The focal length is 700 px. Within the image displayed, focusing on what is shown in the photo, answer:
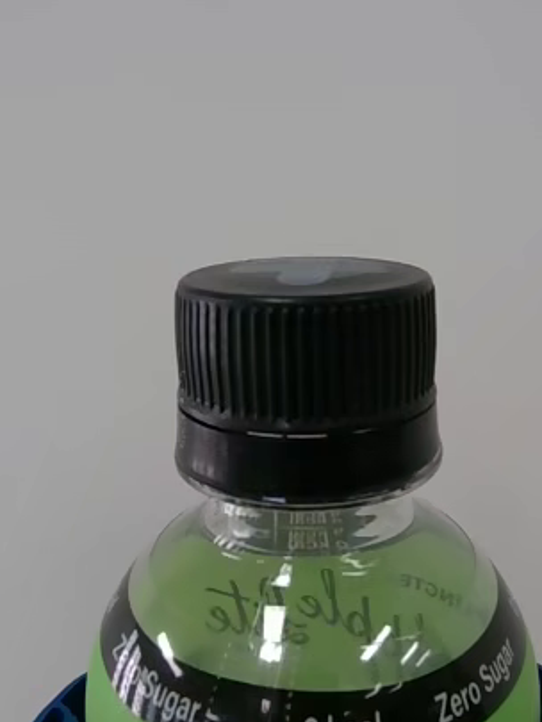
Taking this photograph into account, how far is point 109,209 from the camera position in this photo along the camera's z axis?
1.170 ft

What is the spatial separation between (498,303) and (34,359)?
0.768 ft

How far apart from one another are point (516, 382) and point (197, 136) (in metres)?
0.187

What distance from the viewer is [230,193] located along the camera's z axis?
340mm

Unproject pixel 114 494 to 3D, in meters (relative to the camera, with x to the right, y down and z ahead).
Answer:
(-0.084, 0.072, 0.376)

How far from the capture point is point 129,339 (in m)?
0.362

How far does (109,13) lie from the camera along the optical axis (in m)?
0.346

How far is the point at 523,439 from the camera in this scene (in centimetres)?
31.2

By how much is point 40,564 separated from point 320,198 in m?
0.246

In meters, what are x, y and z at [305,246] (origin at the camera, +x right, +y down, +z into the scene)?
(0.017, -0.052, 0.331)

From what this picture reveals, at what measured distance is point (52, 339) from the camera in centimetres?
37.0

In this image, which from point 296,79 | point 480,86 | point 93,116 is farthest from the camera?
point 93,116

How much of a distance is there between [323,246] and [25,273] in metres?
0.154

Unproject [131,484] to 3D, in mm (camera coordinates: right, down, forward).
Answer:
(-74, 66, 373)

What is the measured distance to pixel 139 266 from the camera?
356 millimetres

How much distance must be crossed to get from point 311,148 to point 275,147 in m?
0.017

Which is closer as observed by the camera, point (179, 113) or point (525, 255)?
point (525, 255)

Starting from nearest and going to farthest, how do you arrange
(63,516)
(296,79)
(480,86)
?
(480,86) → (296,79) → (63,516)

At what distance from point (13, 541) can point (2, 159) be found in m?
0.202

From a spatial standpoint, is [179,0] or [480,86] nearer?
[480,86]

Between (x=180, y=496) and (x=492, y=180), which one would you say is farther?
(x=180, y=496)

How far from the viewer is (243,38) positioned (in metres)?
0.332

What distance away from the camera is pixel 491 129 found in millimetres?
304
